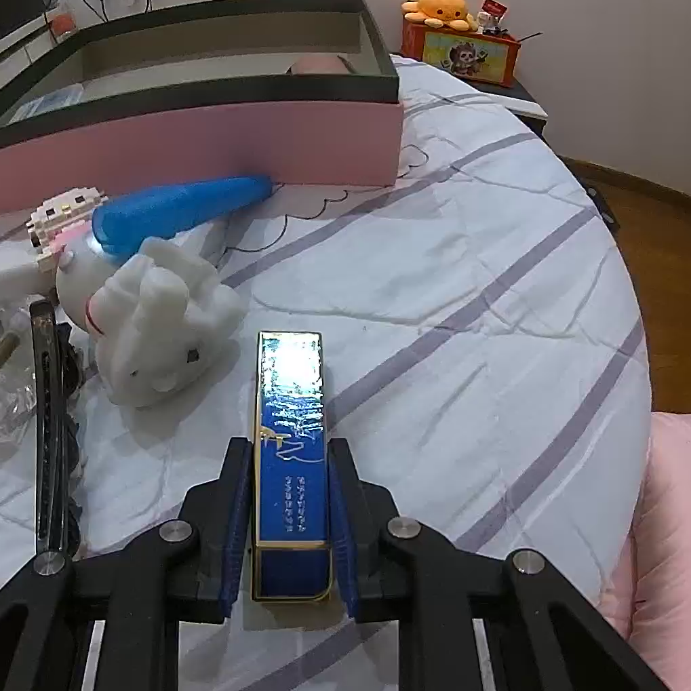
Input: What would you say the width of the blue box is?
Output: 18 millimeters
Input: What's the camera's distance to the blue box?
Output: 93 millimeters
